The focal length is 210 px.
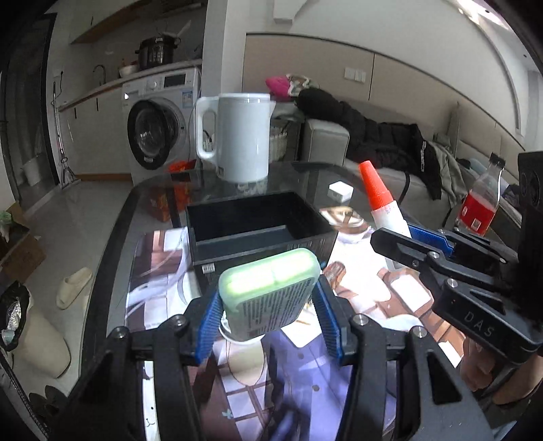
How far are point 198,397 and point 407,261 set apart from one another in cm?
21.4

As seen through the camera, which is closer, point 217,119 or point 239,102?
point 239,102

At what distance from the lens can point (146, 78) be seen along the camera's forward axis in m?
0.90

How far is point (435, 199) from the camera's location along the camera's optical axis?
38.29 inches

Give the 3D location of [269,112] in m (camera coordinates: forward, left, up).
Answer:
(0.464, 0.002, 0.281)

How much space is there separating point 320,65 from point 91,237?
1973 millimetres

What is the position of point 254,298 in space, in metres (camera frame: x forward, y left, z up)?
(0.091, 0.007, -0.033)

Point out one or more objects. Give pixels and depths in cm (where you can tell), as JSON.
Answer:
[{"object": "printed label", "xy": [273, 295], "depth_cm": 9.7}, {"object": "glass-topped round table", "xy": [146, 204]}, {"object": "open black cardboard box", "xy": [258, 227], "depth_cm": 34.4}]

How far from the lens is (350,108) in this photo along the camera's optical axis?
3.517ft

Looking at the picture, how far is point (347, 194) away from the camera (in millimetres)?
475

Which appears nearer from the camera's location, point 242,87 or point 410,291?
point 410,291

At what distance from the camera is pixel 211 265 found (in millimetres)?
200

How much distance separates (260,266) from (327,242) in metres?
0.17

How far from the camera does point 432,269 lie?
92mm

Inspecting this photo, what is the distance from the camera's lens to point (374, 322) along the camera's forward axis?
7.3cm

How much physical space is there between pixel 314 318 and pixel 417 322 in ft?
0.52

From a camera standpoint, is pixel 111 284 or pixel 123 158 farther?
pixel 123 158

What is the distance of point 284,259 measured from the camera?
0.10 metres
